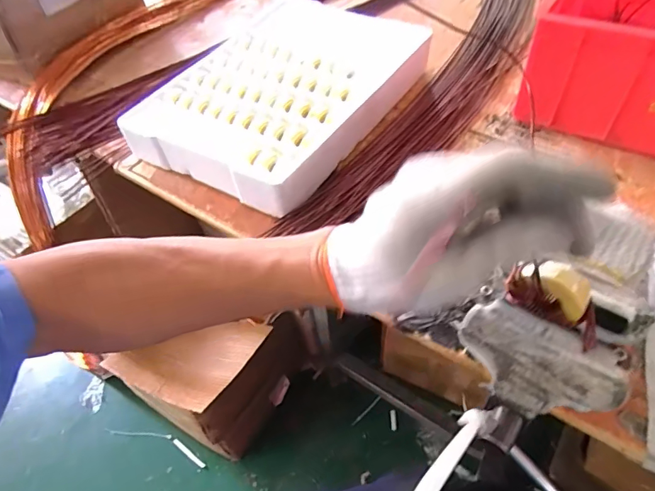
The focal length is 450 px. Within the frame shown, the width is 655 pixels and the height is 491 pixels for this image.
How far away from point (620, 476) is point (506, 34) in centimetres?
81.8

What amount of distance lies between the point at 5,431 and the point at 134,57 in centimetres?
104.2

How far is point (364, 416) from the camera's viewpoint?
1.146 meters

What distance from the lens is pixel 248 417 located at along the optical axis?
41.69 inches

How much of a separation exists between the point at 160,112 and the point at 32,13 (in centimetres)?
41.4

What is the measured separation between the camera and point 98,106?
30.83 inches

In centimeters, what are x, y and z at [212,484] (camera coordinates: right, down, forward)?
(-28.6, 59.7, 106.9)

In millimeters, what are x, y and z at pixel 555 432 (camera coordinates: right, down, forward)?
(507, 419, 986)

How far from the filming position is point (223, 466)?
108.8cm

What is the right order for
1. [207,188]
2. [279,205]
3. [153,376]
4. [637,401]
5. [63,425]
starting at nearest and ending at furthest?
[637,401] → [279,205] → [207,188] → [153,376] → [63,425]

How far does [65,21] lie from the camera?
882 mm

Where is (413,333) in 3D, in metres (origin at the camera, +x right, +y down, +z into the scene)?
(0.089, 0.092, 0.461)

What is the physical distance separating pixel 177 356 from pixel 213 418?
15.2 cm

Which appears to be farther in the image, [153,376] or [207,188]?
[153,376]

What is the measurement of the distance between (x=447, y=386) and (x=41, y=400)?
113.6 centimetres

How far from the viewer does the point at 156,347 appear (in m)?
0.933

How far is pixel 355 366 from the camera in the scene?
43.73 inches

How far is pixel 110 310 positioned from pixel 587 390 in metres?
0.316

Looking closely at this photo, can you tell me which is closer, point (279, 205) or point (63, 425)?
point (279, 205)

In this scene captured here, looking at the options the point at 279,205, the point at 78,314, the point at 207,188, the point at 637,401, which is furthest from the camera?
the point at 207,188

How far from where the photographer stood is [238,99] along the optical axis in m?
0.645

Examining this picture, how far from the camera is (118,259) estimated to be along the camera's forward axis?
11.63 inches
